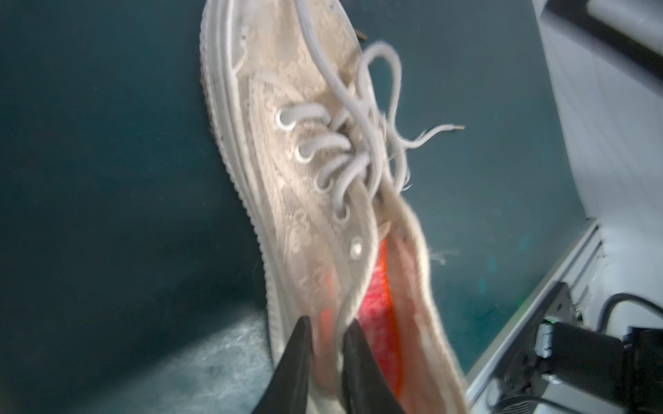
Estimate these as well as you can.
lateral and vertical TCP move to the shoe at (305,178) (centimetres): 1 to the left, 5 up
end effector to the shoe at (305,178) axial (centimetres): 4
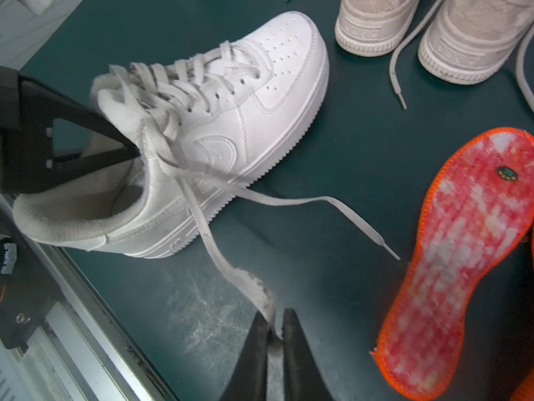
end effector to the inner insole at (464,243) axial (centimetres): 9
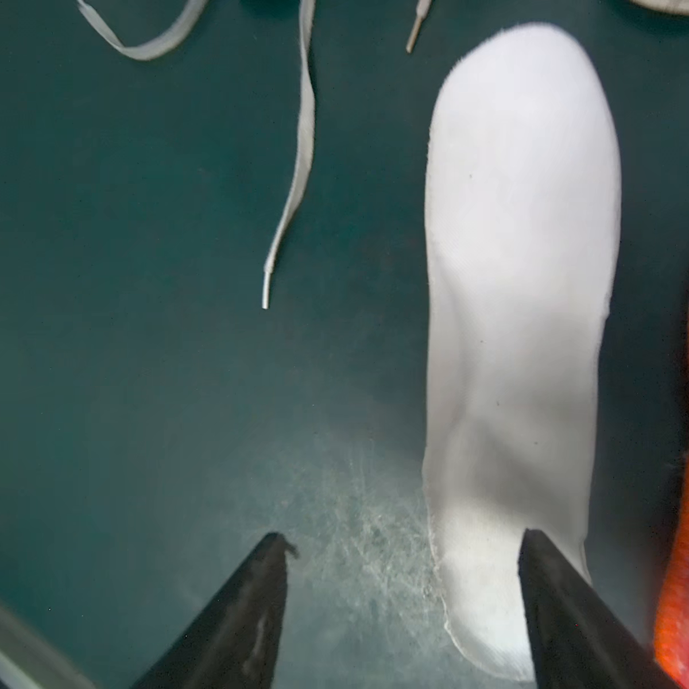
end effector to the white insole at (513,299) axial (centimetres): 9
